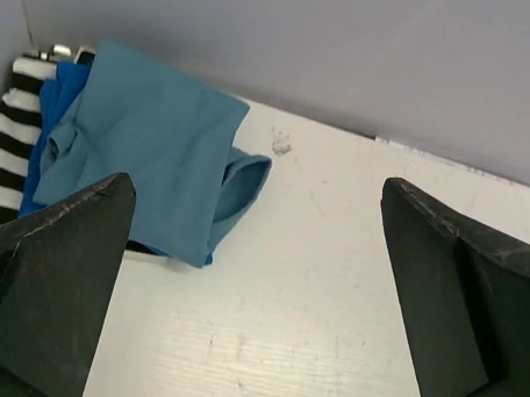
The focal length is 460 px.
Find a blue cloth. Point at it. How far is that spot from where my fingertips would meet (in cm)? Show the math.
Where the fingertips would meet: at (254, 187), depth: about 14.9 cm
Blue cloth: at (144, 120), depth: about 45.5 cm
Ahead = object depth - fingertip depth = 45.5 - 14.9 = 30.6 cm
Right of the fingertips: about -12.1 cm
Down from the fingertips: about -3.2 cm
Straight-line distance = sqrt(ahead^2 + right^2 + down^2) = sqrt(30.6^2 + (-12.1)^2 + (-3.2)^2) = 33.1 cm
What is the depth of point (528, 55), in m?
0.46
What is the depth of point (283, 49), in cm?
50.7
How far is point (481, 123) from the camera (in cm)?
57.7
